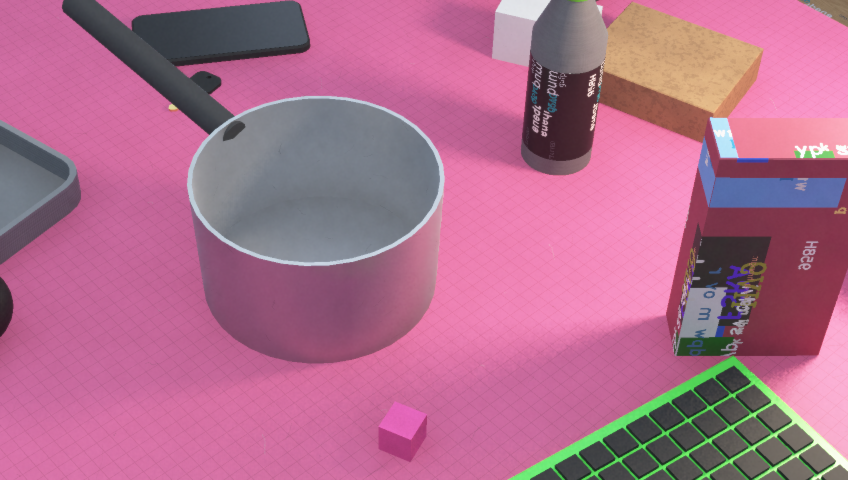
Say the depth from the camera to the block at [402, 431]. 85.4 centimetres
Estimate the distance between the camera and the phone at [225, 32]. 117.5 centimetres
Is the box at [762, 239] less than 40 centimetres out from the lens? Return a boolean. False
